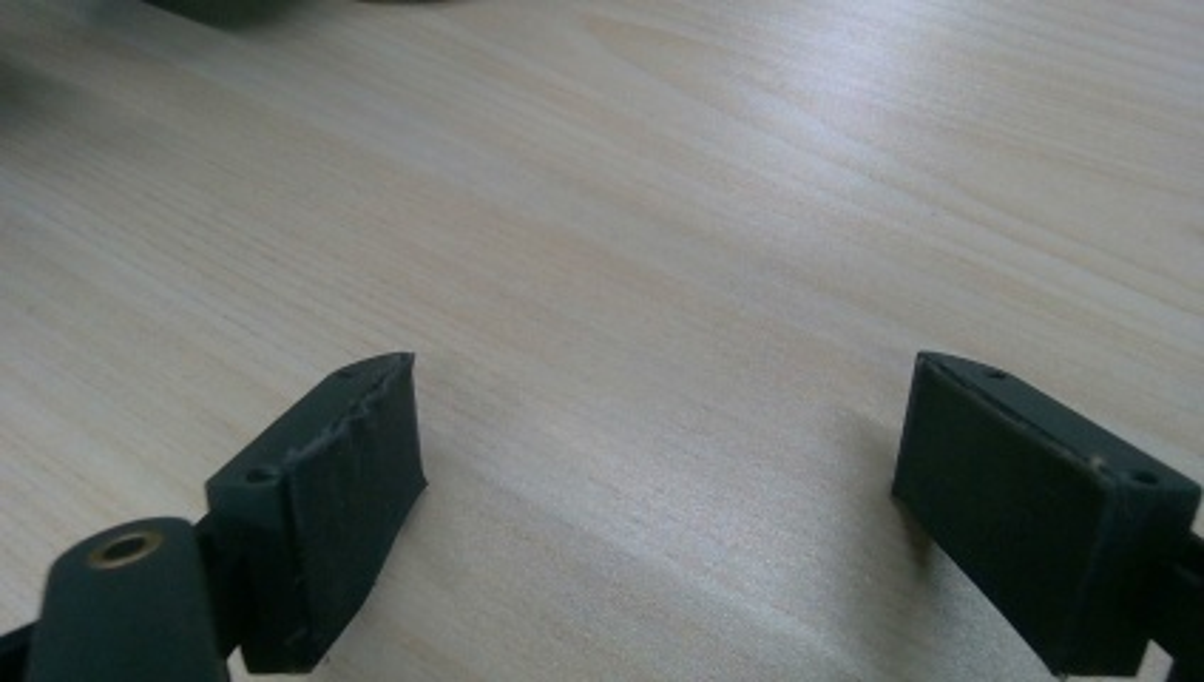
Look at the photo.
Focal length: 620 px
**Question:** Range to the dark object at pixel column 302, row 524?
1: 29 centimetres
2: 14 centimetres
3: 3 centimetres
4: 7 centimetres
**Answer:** 4

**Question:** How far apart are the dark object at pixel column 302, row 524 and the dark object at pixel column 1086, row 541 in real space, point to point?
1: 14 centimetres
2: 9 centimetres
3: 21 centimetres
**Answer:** 2

